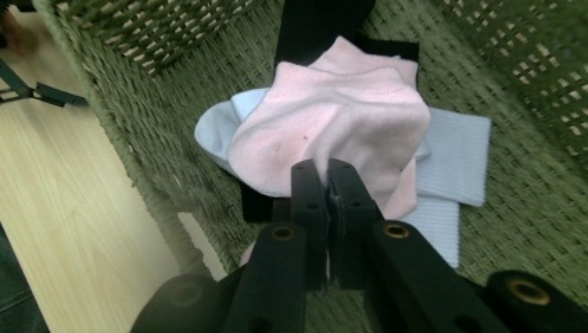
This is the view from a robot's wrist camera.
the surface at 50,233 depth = 281 millimeters
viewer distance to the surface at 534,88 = 223 millimeters
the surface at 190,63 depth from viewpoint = 277 millimeters
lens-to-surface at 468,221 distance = 230 millimeters
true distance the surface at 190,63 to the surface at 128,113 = 113 millimeters
